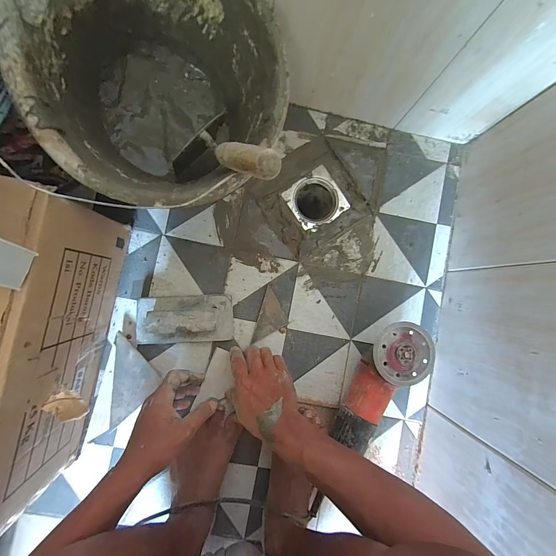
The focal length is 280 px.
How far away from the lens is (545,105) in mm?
390

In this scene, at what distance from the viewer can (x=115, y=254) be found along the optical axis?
445 millimetres

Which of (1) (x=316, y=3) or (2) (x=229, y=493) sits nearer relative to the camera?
(1) (x=316, y=3)

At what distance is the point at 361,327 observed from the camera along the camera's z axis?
519mm

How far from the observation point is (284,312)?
0.51 metres

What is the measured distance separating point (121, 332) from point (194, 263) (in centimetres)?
17.2

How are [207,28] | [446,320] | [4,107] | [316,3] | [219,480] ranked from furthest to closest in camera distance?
1. [446,320]
2. [219,480]
3. [207,28]
4. [316,3]
5. [4,107]

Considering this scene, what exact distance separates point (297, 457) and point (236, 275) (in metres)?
0.30

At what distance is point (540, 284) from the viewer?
353 mm

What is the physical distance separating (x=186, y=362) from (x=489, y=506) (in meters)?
0.48

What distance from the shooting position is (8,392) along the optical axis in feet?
0.89

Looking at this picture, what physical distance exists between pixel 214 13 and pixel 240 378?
1.628ft

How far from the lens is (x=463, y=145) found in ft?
1.75

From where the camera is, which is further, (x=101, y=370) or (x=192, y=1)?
(x=101, y=370)

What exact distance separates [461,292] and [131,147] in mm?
613

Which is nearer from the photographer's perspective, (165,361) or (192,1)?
(192,1)

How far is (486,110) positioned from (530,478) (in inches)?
20.80

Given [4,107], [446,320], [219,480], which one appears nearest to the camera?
[4,107]

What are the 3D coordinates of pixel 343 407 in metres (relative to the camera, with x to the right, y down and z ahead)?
(0.109, 0.216, 0.464)

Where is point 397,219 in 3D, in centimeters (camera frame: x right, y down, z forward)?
(23.1, -11.3, 53.6)

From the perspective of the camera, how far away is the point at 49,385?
1.108 feet

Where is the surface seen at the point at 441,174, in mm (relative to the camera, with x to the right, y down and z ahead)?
(318, -200, 538)

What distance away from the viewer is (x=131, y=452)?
35.4 centimetres
